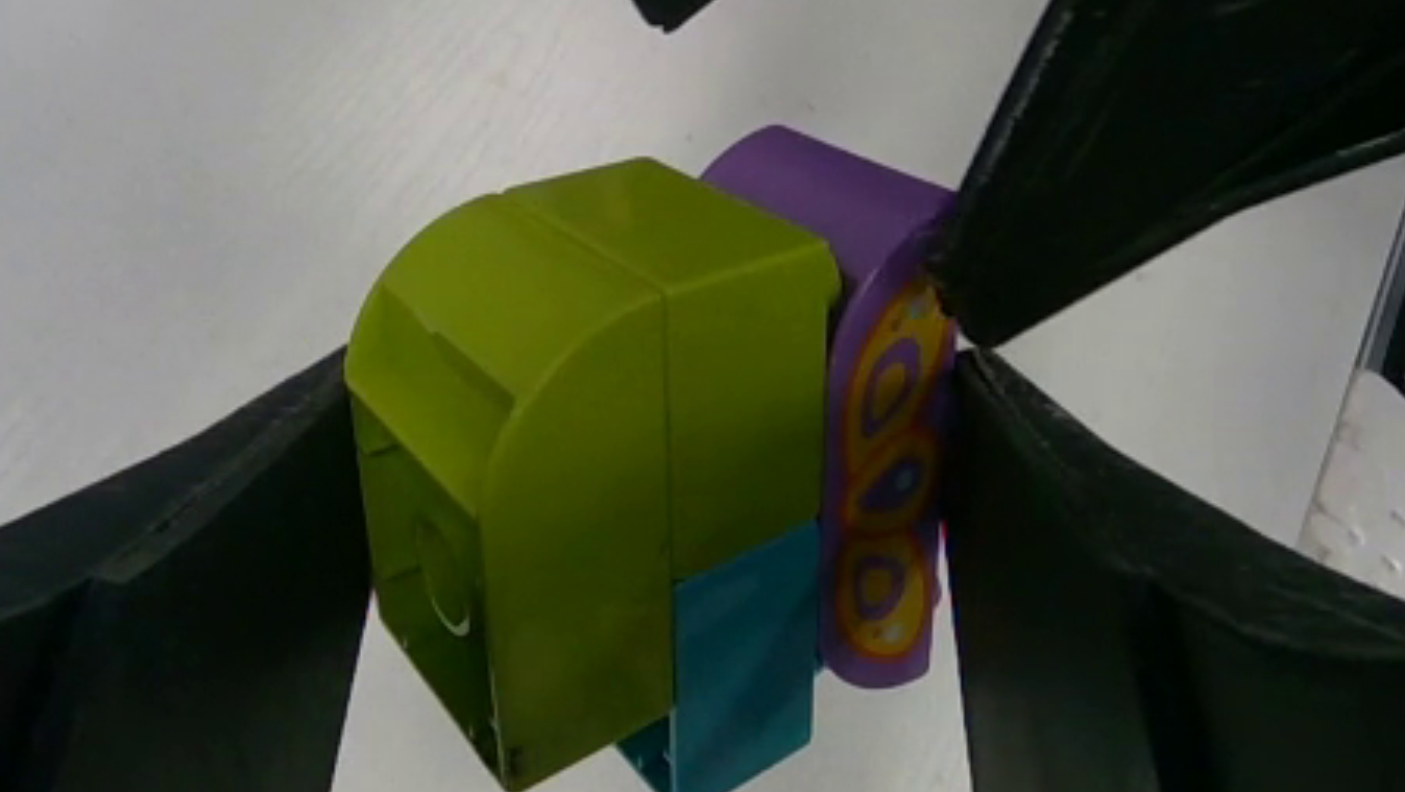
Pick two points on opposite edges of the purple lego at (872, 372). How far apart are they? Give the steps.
True size: about 5.6 cm
Opposite edges: (816, 143), (932, 614)
Apparent size = sqrt((932 - 816)^2 + (614 - 143)^2) = 485 px
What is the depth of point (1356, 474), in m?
0.424
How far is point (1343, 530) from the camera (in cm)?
41.5
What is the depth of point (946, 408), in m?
0.132
